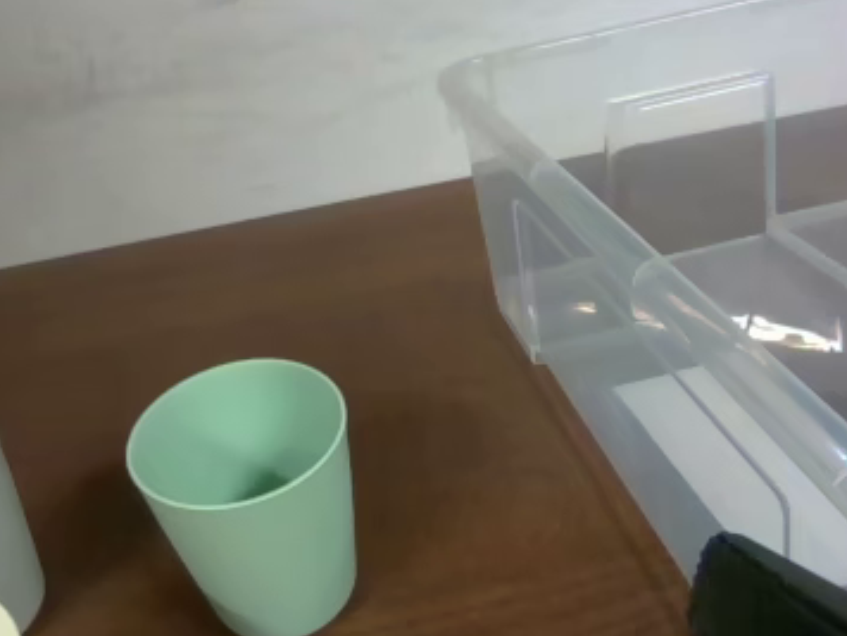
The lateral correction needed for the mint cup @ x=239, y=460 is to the left.
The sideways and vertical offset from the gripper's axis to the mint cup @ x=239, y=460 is 4 cm left and 12 cm down.
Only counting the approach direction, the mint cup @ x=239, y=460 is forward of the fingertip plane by 18 cm.
